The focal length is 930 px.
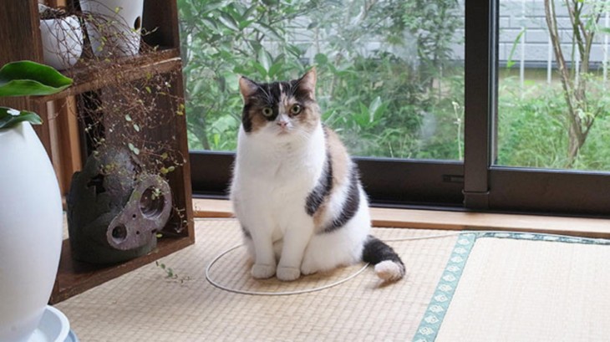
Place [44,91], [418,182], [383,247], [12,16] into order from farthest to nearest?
[418,182]
[383,247]
[12,16]
[44,91]

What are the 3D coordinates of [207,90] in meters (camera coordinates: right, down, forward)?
(-0.32, -0.26, 3.04)

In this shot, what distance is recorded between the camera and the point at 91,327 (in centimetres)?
215

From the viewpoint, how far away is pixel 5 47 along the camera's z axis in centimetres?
207

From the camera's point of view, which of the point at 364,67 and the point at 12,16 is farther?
the point at 364,67

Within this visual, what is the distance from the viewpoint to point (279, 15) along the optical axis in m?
2.91

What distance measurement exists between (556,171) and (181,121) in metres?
1.10

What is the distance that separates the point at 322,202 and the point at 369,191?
610mm

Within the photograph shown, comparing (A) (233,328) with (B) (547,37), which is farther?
(B) (547,37)

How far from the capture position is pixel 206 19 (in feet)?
9.72

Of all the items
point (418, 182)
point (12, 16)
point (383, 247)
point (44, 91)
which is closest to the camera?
point (44, 91)

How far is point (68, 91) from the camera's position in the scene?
2164 mm

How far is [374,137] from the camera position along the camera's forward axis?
2.93 m

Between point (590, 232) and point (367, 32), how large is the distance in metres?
0.89

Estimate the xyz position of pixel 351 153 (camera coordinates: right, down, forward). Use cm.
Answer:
(15, -6, 298)

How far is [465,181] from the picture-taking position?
9.20ft

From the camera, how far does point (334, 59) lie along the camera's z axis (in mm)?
2895

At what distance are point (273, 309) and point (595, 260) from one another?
33.4 inches

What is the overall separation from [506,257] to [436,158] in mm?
543

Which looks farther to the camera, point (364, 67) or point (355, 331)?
point (364, 67)

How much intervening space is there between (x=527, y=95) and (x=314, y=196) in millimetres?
792

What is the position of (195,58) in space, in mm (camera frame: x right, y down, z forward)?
(-355, -367, 3018)

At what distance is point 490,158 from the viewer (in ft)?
9.14
